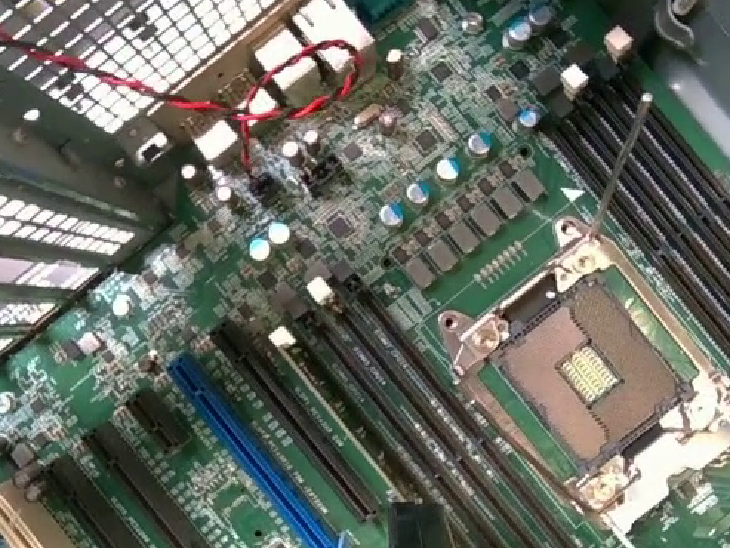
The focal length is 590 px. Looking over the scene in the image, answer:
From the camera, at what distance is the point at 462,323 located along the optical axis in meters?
0.22

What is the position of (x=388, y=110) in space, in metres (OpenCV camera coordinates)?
(0.009, -0.062, 0.223)

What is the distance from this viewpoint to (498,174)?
0.22 metres

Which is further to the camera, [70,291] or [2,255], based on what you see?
[70,291]

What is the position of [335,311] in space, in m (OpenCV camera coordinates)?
(-0.011, 0.014, 0.215)

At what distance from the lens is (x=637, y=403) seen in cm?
21.2

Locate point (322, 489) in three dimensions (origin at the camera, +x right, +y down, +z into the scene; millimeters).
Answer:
(-16, 82, 216)

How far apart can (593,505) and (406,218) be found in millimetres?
126

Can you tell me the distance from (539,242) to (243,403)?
0.13 m

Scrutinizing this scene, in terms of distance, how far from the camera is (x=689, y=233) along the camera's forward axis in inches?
8.36

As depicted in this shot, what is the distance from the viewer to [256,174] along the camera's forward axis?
0.733 feet

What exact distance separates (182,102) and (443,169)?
91 millimetres

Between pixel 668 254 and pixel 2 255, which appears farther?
pixel 668 254

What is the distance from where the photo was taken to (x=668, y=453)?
0.20m

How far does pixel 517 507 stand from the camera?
0.698ft

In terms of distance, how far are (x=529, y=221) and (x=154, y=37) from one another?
0.457 feet

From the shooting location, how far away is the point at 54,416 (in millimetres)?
221

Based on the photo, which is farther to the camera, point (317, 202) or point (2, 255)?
point (317, 202)

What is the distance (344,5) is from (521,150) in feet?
0.27

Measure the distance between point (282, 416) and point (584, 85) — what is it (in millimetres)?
159

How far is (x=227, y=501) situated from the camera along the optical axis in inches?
8.55
